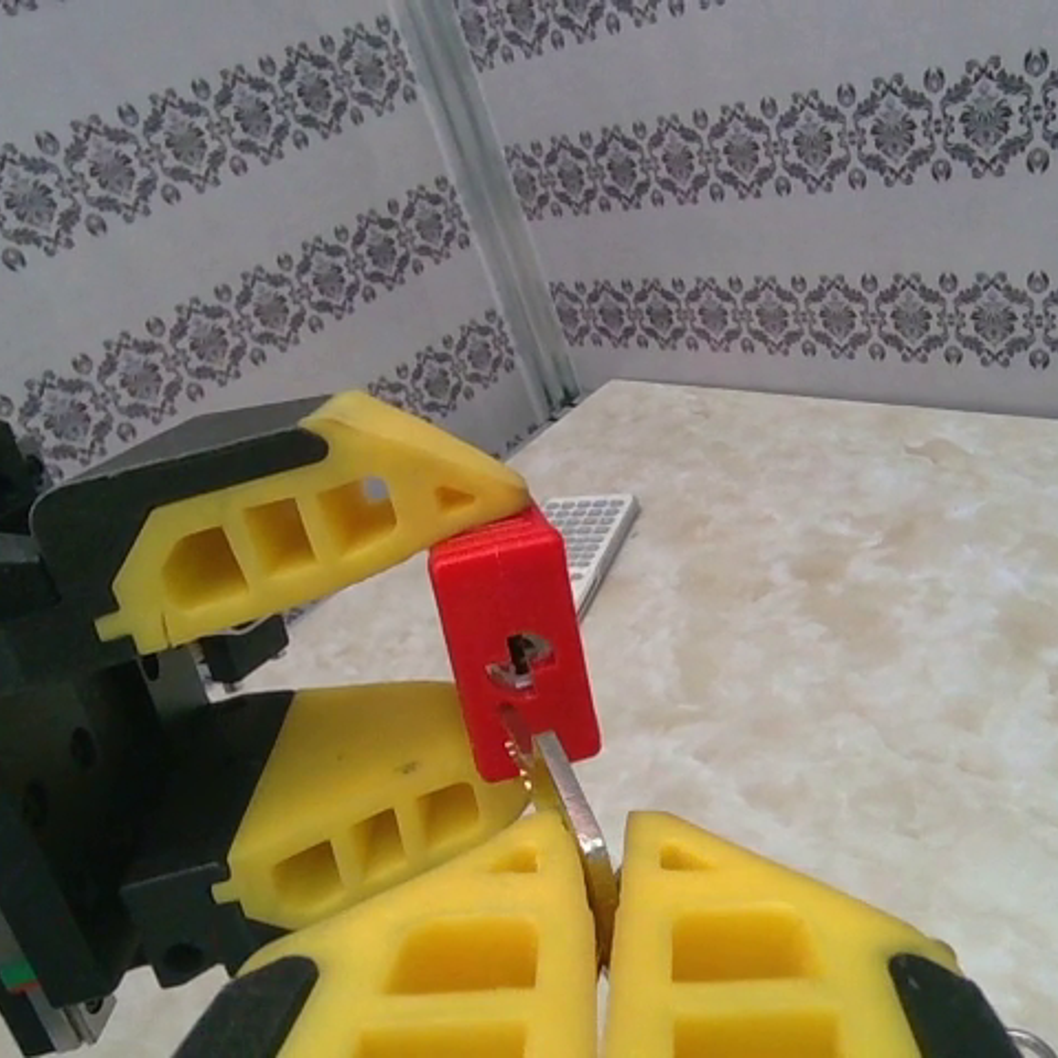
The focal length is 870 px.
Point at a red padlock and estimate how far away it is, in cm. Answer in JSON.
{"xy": [503, 594], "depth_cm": 13.0}
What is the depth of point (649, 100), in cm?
67.8
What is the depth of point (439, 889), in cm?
7.4
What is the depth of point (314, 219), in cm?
72.6
